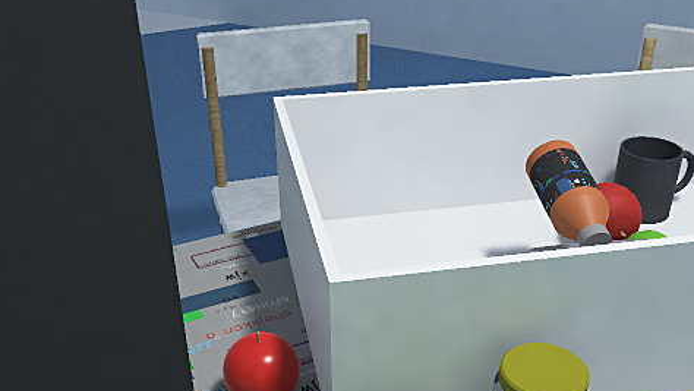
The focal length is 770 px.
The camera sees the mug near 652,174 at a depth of 95.1 centimetres.
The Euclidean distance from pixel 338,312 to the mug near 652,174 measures 54.1 centimetres.
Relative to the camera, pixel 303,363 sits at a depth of 74.9 centimetres.
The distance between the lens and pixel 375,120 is 94.9 centimetres.
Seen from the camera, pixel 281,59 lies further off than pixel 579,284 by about 129.2 centimetres.
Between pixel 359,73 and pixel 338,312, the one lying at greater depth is pixel 359,73.
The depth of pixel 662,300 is 64.4 centimetres.
